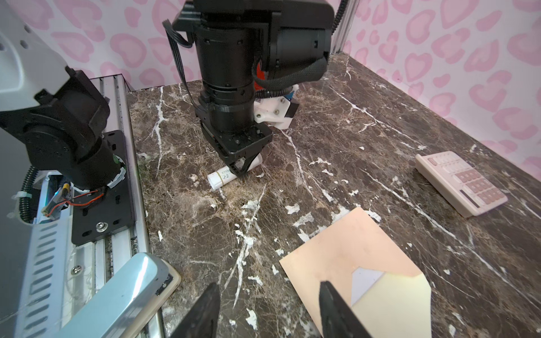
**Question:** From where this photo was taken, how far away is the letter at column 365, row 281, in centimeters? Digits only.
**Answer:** 25.0

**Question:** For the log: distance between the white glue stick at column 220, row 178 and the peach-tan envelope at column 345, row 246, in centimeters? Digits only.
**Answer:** 20.9

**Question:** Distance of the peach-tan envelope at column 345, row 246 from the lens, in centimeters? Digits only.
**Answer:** 27.2

